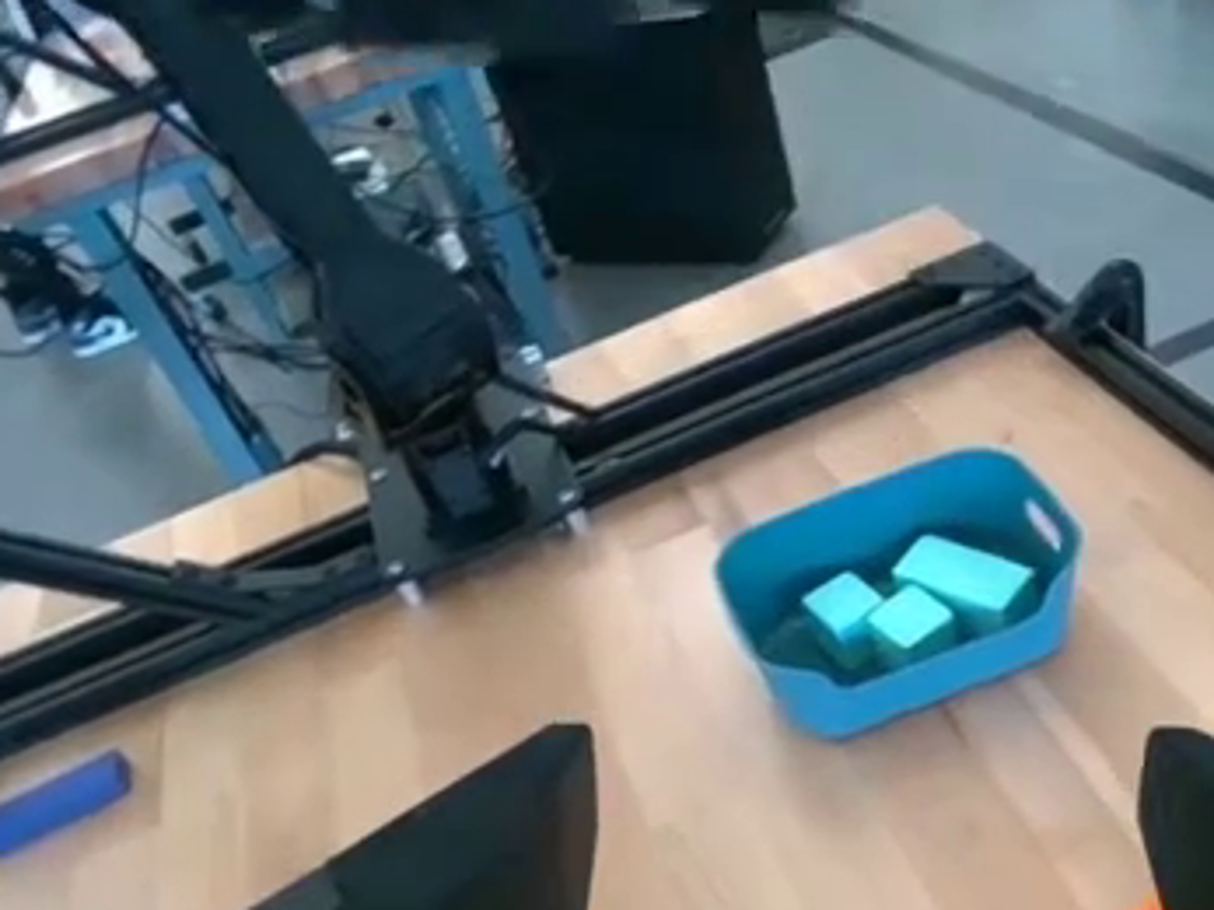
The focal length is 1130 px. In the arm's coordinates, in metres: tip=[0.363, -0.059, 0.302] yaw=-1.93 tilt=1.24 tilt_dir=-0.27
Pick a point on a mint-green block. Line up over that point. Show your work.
Mint-green block: at (981, 582)
Spot straight below the gripper: below the image
Gap right in the image ≈ 0.033 m
Gap up in the image ≈ 0.327 m
Image right, in the arm's axes = (cos(yaw), sin(yaw)) = (cos(-1.93), sin(-1.93)) = (-0.352, -0.936)
Image up, in the arm's axes = (-sin(yaw), cos(yaw)) = (0.936, -0.352)
Move = gap right × image right + gap up × image up = 0.033 × (-0.352, -0.936) + 0.327 × (0.936, -0.352) = (0.294, -0.146) m
Target = tip + move = (0.363, -0.059) + (0.294, -0.146) = (0.657, -0.205) m
Length of the move = √(0.294² + (-0.146)²) = 0.328 m
Lined up before moving (within 0.02 m)? 0.328 ≥ 0.02, so no
